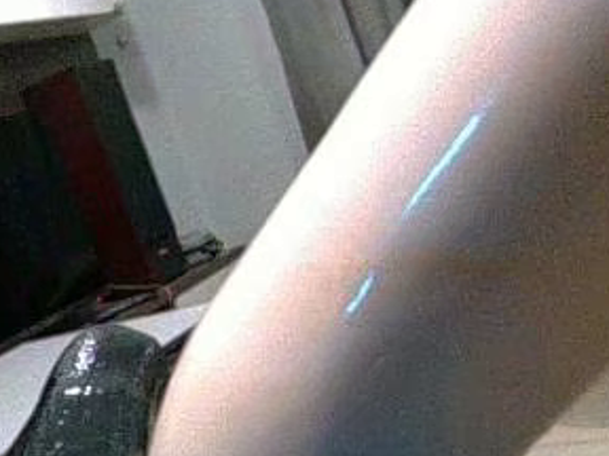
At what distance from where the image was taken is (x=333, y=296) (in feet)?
0.193

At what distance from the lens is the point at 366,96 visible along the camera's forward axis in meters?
0.065

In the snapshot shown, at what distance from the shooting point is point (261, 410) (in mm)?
59

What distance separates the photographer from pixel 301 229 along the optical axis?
0.204 ft

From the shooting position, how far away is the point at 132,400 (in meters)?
0.070

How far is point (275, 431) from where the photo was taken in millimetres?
59

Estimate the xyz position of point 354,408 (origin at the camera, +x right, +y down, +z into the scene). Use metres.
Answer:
(0.003, 0.012, 0.058)

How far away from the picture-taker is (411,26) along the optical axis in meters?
0.066

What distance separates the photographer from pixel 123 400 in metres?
0.070

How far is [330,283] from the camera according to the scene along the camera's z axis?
59 mm
